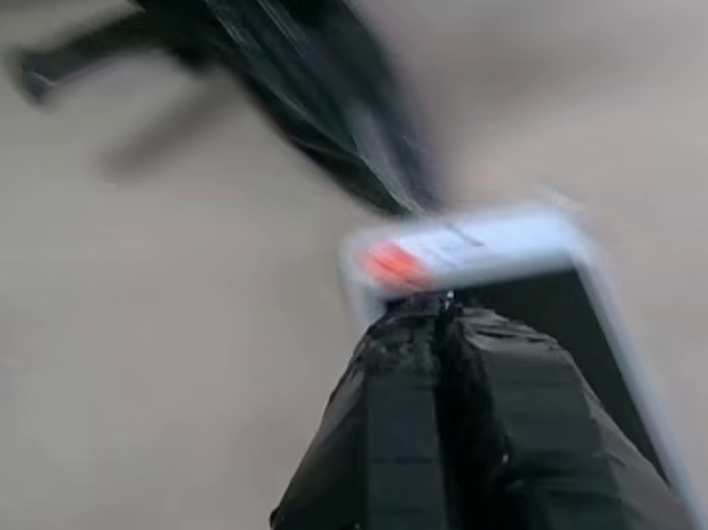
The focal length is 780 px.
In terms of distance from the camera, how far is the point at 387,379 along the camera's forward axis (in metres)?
0.073

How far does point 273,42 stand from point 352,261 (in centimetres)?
5.6

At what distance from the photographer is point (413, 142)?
0.193 m

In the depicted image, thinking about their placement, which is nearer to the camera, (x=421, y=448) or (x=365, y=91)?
(x=421, y=448)

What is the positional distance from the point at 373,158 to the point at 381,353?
0.116 metres

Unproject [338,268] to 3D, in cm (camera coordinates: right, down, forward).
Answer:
(-0.4, 0.1, 18.6)

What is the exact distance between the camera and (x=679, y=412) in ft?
0.513

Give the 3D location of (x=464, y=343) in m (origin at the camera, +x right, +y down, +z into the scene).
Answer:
(0.011, 0.008, 0.078)

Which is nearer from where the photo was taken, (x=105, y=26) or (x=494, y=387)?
(x=494, y=387)

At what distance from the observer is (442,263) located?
0.181 meters

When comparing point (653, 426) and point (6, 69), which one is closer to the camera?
point (653, 426)

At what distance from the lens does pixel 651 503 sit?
0.061m

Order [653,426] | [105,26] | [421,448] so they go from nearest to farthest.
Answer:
[421,448] < [653,426] < [105,26]

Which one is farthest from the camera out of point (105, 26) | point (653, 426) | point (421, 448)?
point (105, 26)

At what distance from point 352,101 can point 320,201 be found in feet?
0.085

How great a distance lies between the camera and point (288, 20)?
0.625 ft

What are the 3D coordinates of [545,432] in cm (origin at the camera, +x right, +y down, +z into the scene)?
(1.6, 1.4, 6.5)

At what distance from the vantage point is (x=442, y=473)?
0.063 metres

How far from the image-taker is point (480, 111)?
19.8 cm

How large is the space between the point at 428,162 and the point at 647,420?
0.258ft

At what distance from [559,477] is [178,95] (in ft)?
0.590

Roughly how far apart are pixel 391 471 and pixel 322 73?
14.2 cm

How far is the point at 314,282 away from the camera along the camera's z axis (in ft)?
0.608
